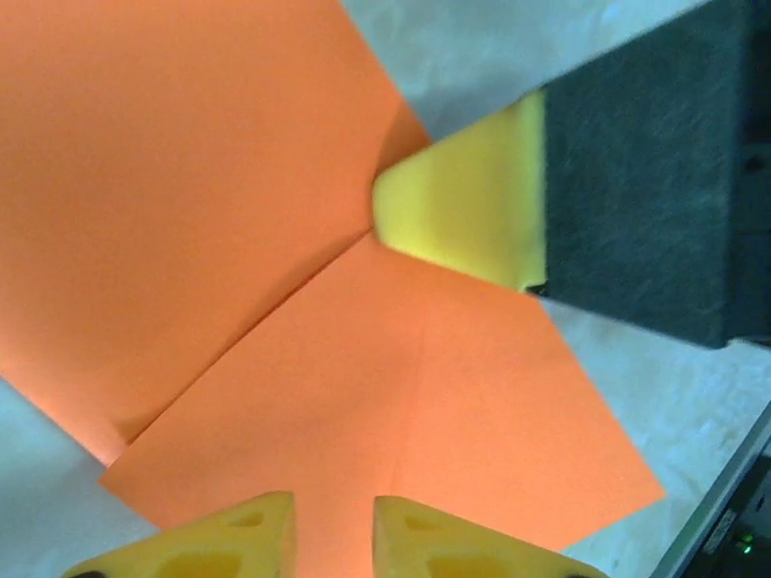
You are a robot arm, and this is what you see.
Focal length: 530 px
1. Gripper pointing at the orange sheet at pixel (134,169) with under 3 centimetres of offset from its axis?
Nope
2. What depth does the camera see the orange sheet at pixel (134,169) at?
11 centimetres
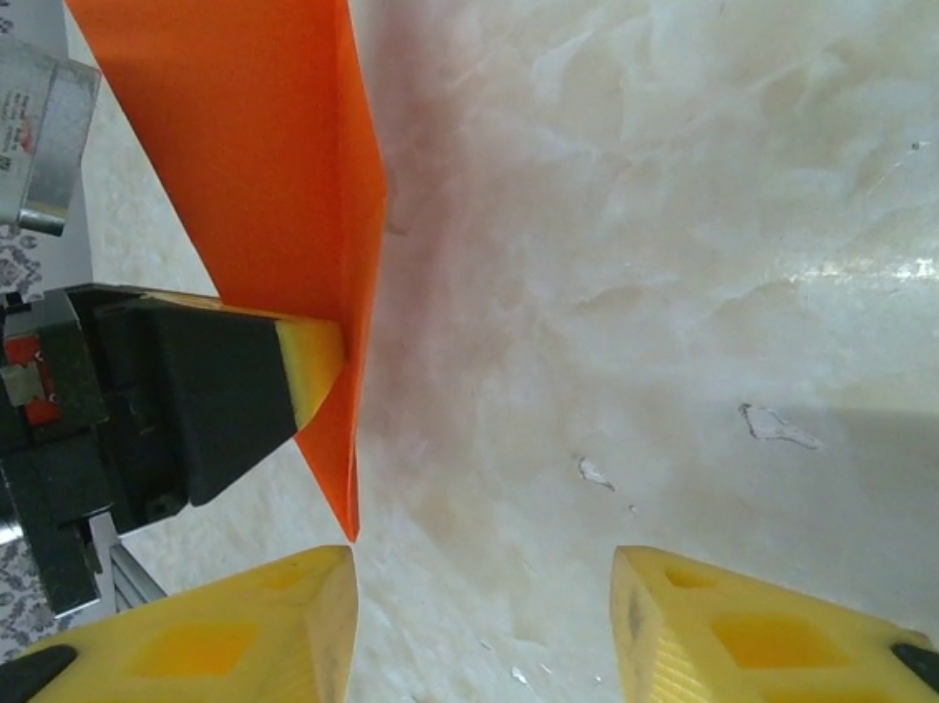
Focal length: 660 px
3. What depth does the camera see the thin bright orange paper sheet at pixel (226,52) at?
19 centimetres
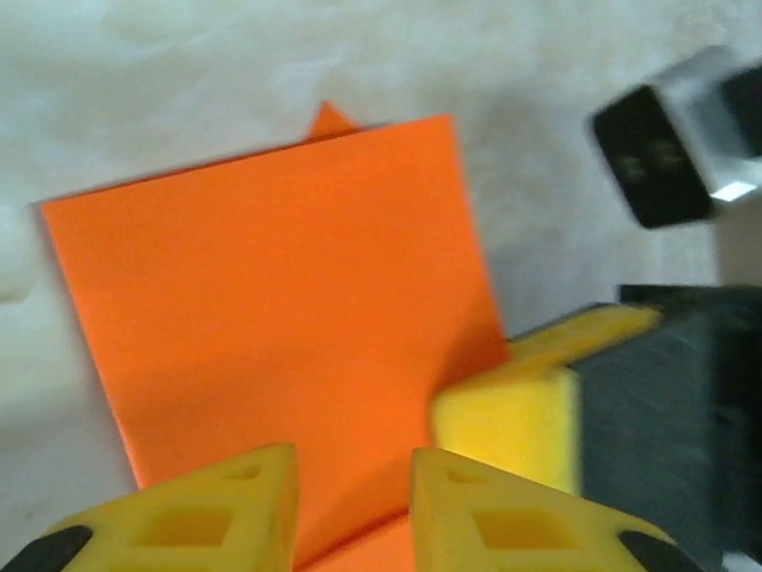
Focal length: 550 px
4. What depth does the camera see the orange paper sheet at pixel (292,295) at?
13 centimetres
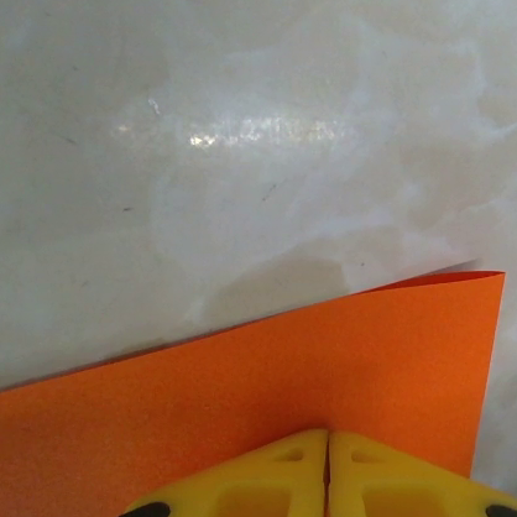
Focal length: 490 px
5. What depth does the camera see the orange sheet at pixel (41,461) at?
6 centimetres
